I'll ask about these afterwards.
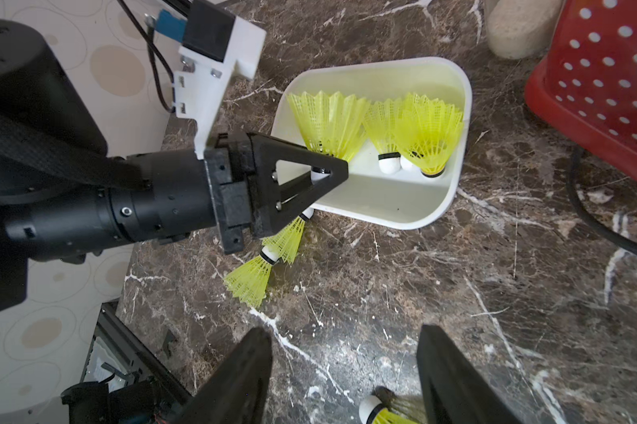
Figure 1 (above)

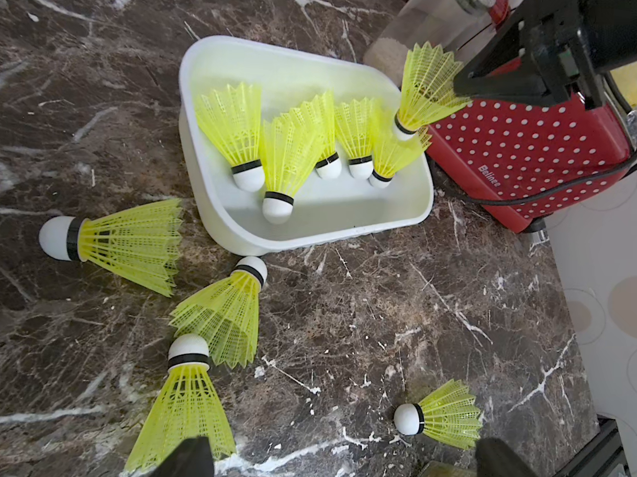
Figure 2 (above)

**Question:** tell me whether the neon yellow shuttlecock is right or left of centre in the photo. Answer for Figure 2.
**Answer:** left

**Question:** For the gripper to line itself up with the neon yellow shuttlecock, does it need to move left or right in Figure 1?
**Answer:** right

